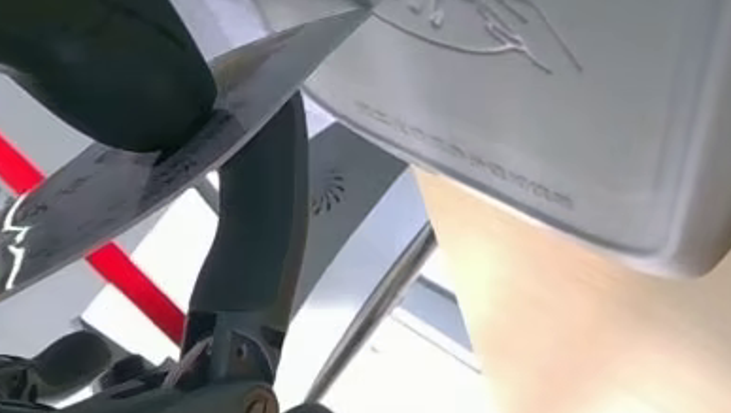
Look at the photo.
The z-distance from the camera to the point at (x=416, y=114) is 14 centimeters.
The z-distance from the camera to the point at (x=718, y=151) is 11 centimeters.
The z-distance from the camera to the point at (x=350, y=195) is 131 centimeters.
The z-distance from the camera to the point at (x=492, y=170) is 15 centimeters.
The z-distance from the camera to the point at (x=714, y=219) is 13 centimeters.
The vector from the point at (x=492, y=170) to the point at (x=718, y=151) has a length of 4 centimeters.
